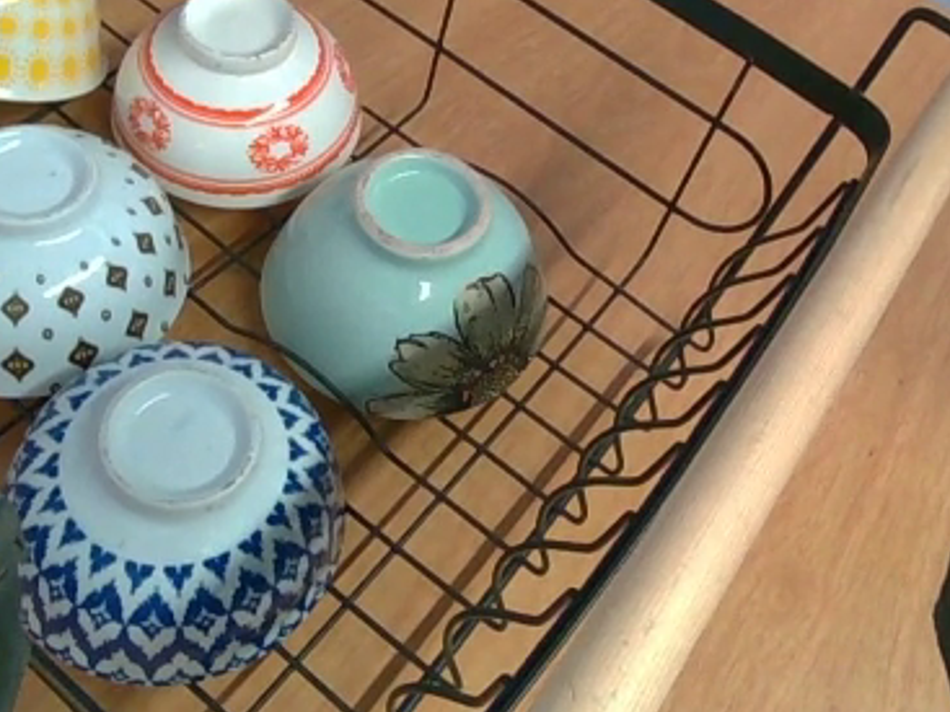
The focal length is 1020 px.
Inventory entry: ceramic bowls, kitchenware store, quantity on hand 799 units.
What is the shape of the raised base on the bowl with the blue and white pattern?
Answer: The raised base is circular, forming a ring.
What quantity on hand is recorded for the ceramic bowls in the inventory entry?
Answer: 799 units
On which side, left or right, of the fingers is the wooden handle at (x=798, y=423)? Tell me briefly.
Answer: right
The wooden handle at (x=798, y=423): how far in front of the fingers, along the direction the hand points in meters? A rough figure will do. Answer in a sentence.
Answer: I'd say 0.11 m.
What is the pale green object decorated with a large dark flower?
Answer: It is a bowl that has been placed upside down.
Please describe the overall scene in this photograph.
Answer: Several patterned bowls rest upside down in a dark wire dish rack, alongside a partly visible item with yellow dots. The rack stands on a wood-grained surface, and a pale wooden bar runs along its right side.
